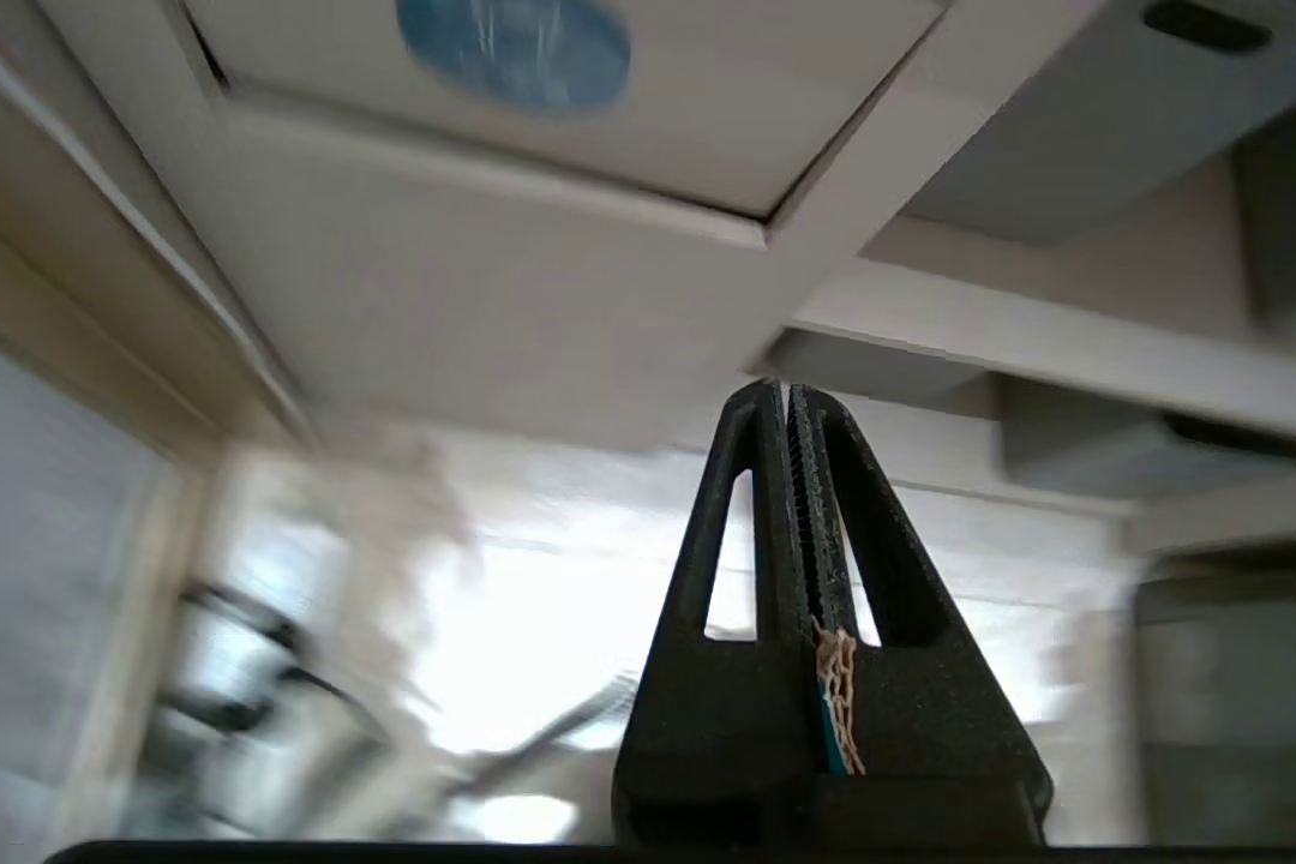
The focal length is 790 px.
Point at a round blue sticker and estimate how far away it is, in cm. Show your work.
Position in the image: (537, 52)
Edges: (415, 56), (629, 56)
Size in the image = 629 - 415 = 214 px
Actual size ≈ 9.9 cm
Depth = focal length * actual size / size in the image = 790 * 9.9 / 214 = 36.5 cm
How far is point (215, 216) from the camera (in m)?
0.502
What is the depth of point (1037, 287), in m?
0.691
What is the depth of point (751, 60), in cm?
34.0
